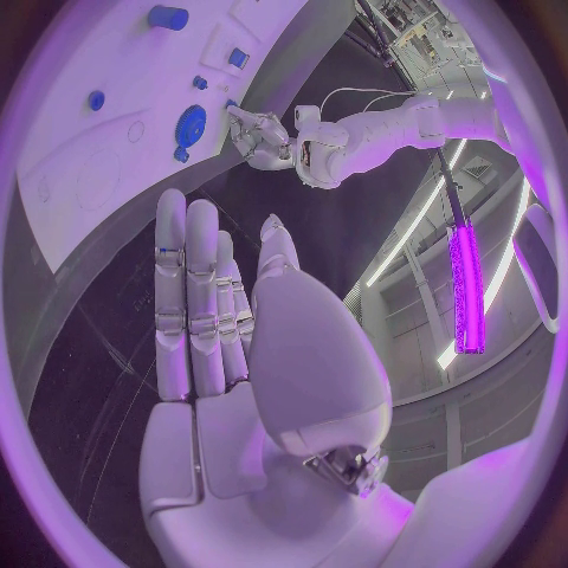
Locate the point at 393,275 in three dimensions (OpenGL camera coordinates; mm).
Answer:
(2025, 114, -2402)

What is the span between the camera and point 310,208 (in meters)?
1.03

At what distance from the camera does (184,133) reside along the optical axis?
17.4 centimetres

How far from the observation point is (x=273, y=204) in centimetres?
100.1

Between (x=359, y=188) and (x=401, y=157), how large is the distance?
1.452ft

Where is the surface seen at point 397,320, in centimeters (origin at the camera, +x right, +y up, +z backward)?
(203.9, -51.0, -229.2)

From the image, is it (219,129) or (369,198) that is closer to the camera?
(219,129)

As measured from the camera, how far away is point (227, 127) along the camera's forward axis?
0.943 ft

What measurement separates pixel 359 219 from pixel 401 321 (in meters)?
2.10

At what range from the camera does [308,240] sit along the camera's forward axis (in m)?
1.13

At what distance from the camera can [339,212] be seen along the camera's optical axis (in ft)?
3.43

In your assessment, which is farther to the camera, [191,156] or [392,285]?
[392,285]

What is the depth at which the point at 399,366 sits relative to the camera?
1.89 metres

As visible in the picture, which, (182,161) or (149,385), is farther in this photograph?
(149,385)

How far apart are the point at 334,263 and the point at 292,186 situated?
0.57 meters

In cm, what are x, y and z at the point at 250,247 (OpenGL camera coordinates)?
(-16.7, 16.7, -92.6)

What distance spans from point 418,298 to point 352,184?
2.27 m

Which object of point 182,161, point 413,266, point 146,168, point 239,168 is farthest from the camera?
point 413,266

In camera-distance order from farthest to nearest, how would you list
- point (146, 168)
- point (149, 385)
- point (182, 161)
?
point (149, 385) → point (182, 161) → point (146, 168)

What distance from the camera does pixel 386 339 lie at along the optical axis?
6.881 ft

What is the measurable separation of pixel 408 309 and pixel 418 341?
0.49m

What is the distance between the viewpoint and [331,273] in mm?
1255

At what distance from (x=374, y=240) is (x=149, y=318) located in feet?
4.97
